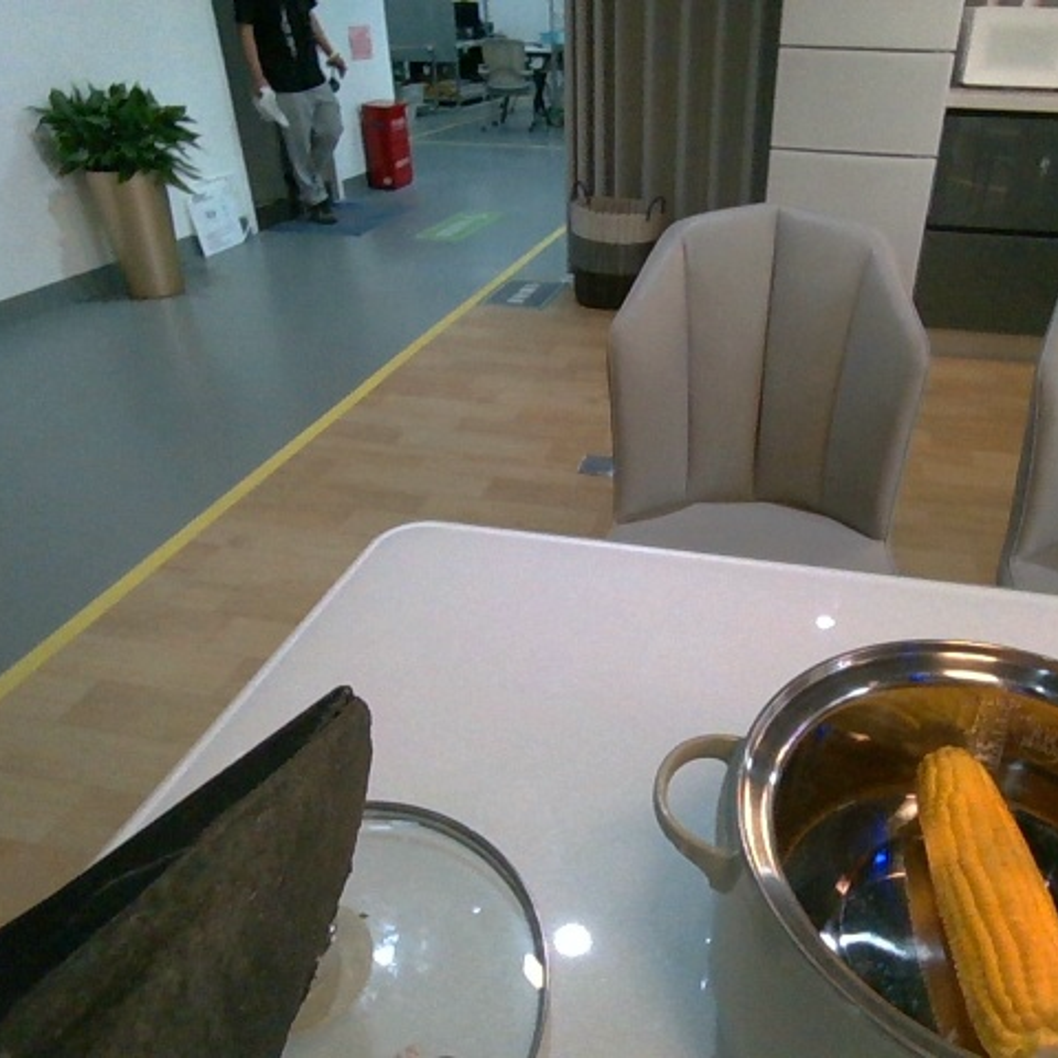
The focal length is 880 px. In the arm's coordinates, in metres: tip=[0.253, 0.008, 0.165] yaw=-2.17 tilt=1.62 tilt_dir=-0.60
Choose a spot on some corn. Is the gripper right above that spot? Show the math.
Corn: at (1003, 915)
Spot straight below the gripper: below the image
Gap right in the image ≈ 0.151 m
Gap up in the image ≈ 0.181 m
Image right, in the arm's axes = (cos(yaw), sin(yaw)) = (cos(-2.17), sin(-2.17)) = (-0.564, -0.826)
Image up, in the arm's axes = (-sin(yaw), cos(yaw)) = (0.826, -0.564)
Move = gap right · image right + gap up · image up = 0.151 · (-0.564, -0.826) + 0.181 · (0.826, -0.564) = (0.064, -0.227) m
Target = tip + move = (0.253, 0.008) + (0.064, -0.227) = (0.317, -0.219) m
Length of the move = √(0.064² + (-0.227)²) = 0.236 m
Lined up (within 0.02 m)? 0.236 ≥ 0.02, so no
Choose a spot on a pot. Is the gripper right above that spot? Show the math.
Pot: at (748, 948)
Spot straight below the gripper: below the image
Gap right in the image ≈ 0.038 m
Gap up in the image ≈ 0.162 m
Image right, in the arm's axes = (cos(yaw), sin(yaw)) = (cos(-2.17), sin(-2.17)) = (-0.564, -0.826)
Image up, in the arm's axes = (-sin(yaw), cos(yaw)) = (0.826, -0.564)
Move = gap right · image right + gap up · image up = 0.038 · (-0.564, -0.826) + 0.162 · (0.826, -0.564) = (0.112, -0.123) m
Target = tip + move = (0.253, 0.008) + (0.112, -0.123) = (0.365, -0.115) m
Length of the move = √(0.112² + (-0.123)²) = 0.166 m
Lined up (within 0.02 m)? 0.166 ≥ 0.02, so no
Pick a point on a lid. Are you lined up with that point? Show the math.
Lid: at (441, 957)
Spot straight below the gripper: below the image
Gap right in the image ≈ -0.109 m
Gap up in the image ≈ 0.232 m
Image right, in the arm's axes = (cos(yaw), sin(yaw)) = (cos(-2.17), sin(-2.17)) = (-0.564, -0.826)
Image up, in the arm's axes = (-sin(yaw), cos(yaw)) = (0.826, -0.564)
Move = gap right · image right + gap up · image up = -0.109 · (-0.564, -0.826) + 0.232 · (0.826, -0.564) = (0.253, -0.041) m
Target = tip + move = (0.253, 0.008) + (0.253, -0.041) = (0.506, -0.033) m
Length of the move = √(0.253² + (-0.041)²) = 0.256 m
Lined up (within 0.02 m)? 0.256 ≥ 0.02, so no
